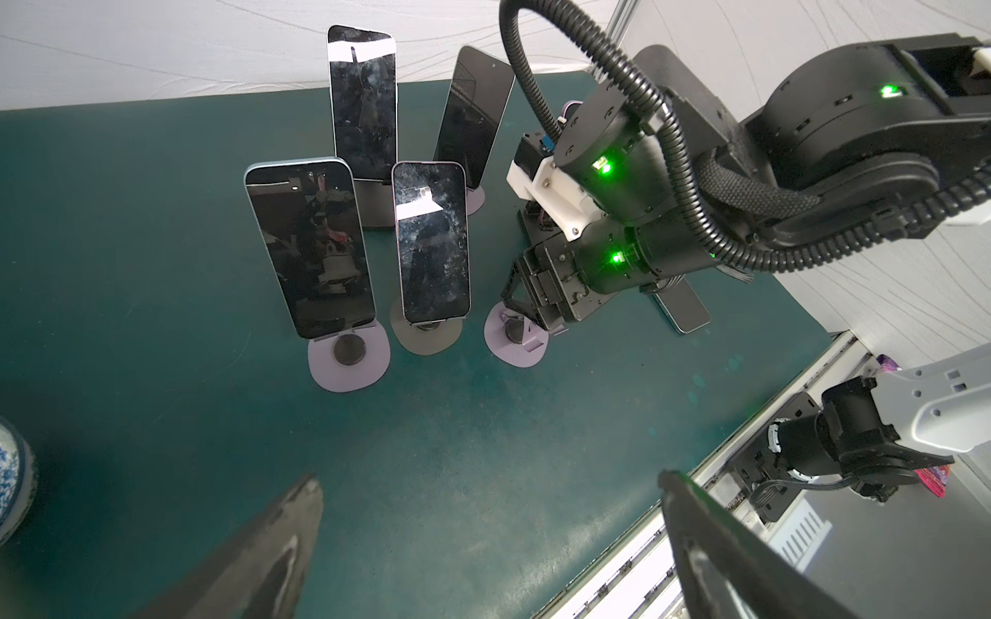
Prompt: In the camera on the hand, the cracked phone seen at [428, 183] is how much up or down from the gripper center line?
Response: up: 29 millimeters

Prompt: The lilac phone stand seen at [349, 357] is on the left or the right of the end effector?
Response: left

Prompt: How far does the arm still need to advance before the fingertips are even with the lilac phone stand seen at [349, 357]?
Response: 249 millimeters

Prompt: Where does the cracked phone seen at [428, 183] sit, left or right, with respect to the gripper?
Response: left

